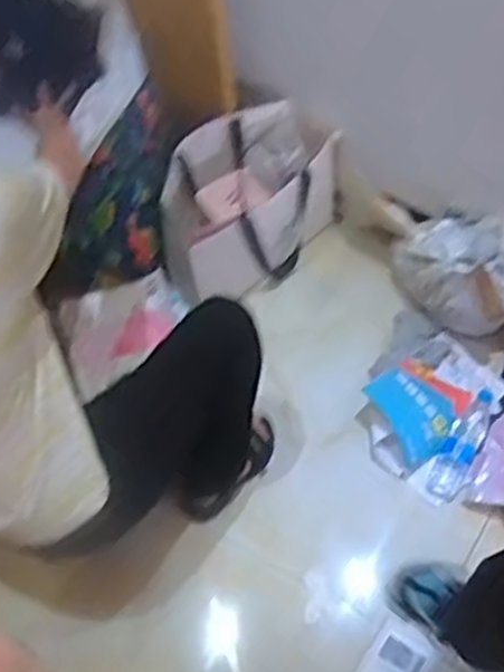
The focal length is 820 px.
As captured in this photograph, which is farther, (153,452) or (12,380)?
(153,452)

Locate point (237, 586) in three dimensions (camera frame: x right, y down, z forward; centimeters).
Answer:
(-2.9, 47.4, 151.0)

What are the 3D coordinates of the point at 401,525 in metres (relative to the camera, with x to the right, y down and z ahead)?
(0.283, 0.358, 1.506)

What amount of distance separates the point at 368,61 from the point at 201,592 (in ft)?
3.40

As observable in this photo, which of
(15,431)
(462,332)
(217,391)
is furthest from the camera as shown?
(462,332)

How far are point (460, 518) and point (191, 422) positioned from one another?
52.9 centimetres

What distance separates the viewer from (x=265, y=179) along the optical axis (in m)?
1.60

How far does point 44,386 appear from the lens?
3.765 feet

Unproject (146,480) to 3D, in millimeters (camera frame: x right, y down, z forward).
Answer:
(-191, 267, 1501)

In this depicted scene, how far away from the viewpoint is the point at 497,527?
1.46 meters

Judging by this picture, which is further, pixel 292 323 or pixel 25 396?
pixel 292 323

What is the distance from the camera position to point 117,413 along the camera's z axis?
4.788 ft

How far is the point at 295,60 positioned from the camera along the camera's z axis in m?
1.66

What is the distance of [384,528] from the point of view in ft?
4.96

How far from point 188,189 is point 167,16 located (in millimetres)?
304

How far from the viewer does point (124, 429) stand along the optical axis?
1.47m

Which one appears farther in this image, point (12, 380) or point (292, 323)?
point (292, 323)

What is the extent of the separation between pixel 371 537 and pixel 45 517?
25.39 inches

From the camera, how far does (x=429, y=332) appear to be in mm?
1700

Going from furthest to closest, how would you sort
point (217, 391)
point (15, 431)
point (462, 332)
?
point (462, 332), point (217, 391), point (15, 431)

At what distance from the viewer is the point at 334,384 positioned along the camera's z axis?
1.73 metres

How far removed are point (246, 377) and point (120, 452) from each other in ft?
0.87

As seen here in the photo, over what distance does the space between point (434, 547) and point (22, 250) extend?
882 millimetres
